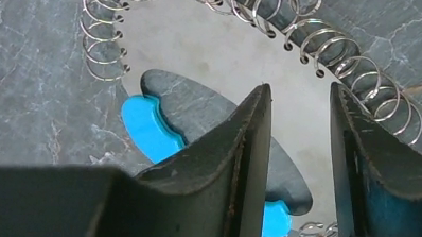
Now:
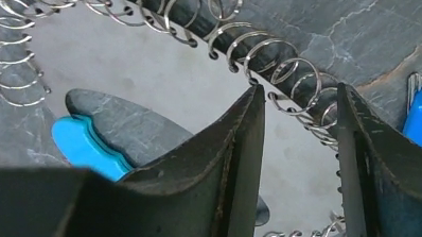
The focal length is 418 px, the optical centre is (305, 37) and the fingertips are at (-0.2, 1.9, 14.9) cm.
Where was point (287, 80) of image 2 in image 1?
[348, 76]
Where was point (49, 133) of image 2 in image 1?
[117, 110]
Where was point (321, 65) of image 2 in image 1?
[379, 65]
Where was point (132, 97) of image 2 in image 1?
[204, 80]
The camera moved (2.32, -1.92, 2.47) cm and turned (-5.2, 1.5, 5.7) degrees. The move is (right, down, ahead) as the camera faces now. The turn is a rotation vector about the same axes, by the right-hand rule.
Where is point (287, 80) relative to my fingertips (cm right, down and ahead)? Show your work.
Match in image 1: (348, 76)
Lens distortion: small
Corrected for the turn = (348, 76) rotated by (5.2, -1.5, -5.7) degrees = (339, 34)
Disparity in x = 339 - 287 = 52 px
Pixels from centre = 339 - 305 = 34 px
Depth = (focal length × move right - pixels from centre × move ahead) / disparity = (418 × 2.32 - 34 × 2.47) / 52 = (969.76 - 83.98) / 52 = 885.78 / 52 = 17.0 cm
Right of the camera = (x - centre x) × depth / focal length = (287 - 305) × 17.0 / 418 = -0.7 cm
Down from the camera = (y - centre y) × depth / focal length = (80 - 37) × 17.0 / 418 = 1.7 cm
Offset = (right, down, depth) - fingertips = (-0.7, 1.7, 17.0) - (-0.2, 1.9, 14.9) = (-0.5, -0.2, 2.1) cm
Between the fingers? maybe
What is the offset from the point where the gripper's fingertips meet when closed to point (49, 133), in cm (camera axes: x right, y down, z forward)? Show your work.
Match in image 1: (117, 110)
Lens distortion: small
Corrected for the turn = (117, 110) rotated by (5.2, -1.5, -5.7) degrees = (113, 91)
Disparity in x = 113 - 49 = 64 px
Pixels from centre = 113 - 305 = -192 px
Depth = (focal length × move right - pixels from centre × move ahead) / disparity = (418 × 2.32 - (-192) × 2.47) / 64 = (969.76 - (-474.24)) / 64 = 1444 / 64 = 22.6 cm
Right of the camera ≈ -14.1 cm
Down from the camera ≈ 5.2 cm
Offset = (right, down, depth) - fingertips = (-14.1, 5.2, 22.6) - (-0.2, 1.9, 14.9) = (-13.9, 3.3, 7.7) cm
Between the fingers? no
